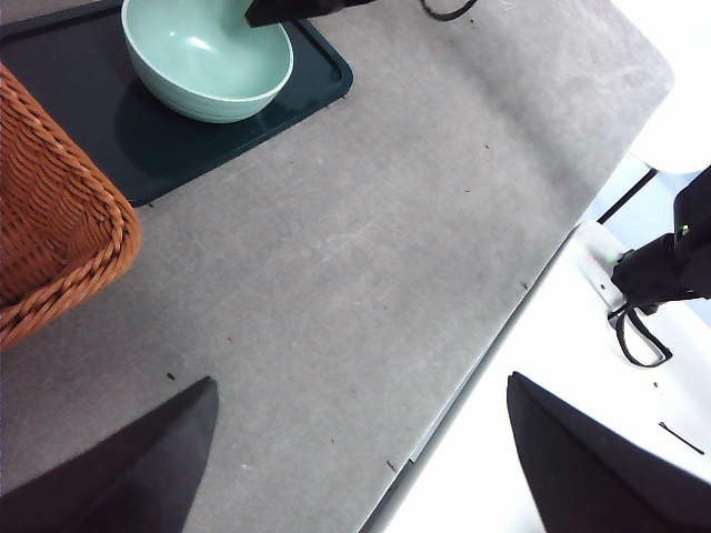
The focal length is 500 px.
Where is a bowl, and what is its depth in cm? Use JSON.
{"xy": [216, 69], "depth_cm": 42.4}
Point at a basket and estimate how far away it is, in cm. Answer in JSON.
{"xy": [70, 230], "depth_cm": 29.7}
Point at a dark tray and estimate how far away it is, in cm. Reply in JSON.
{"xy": [68, 54], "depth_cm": 37.2}
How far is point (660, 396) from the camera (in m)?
0.497
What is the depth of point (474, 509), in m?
0.365
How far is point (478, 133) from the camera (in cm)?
54.4
